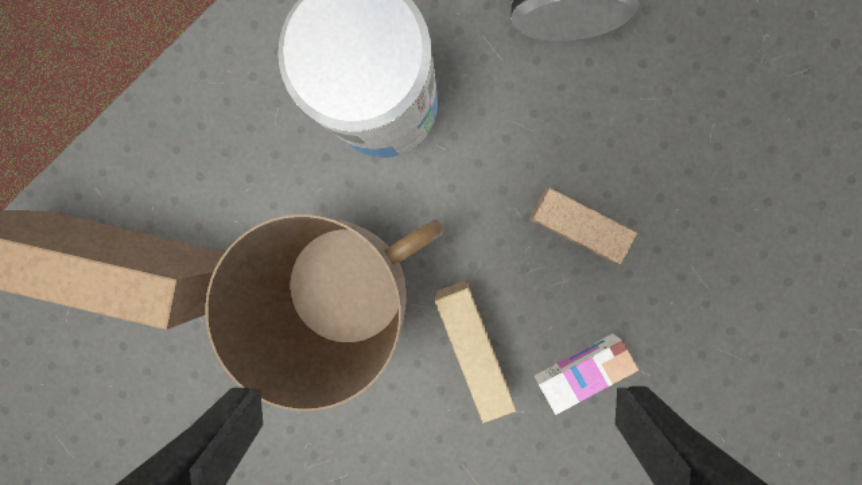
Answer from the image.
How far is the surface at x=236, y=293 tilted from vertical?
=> 3°
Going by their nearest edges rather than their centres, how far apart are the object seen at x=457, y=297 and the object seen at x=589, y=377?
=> 2.0 centimetres
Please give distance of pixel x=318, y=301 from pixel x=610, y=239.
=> 20.2 centimetres
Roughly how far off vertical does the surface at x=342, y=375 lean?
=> 4°
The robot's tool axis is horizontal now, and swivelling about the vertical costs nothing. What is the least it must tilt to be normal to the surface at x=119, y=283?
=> 90°
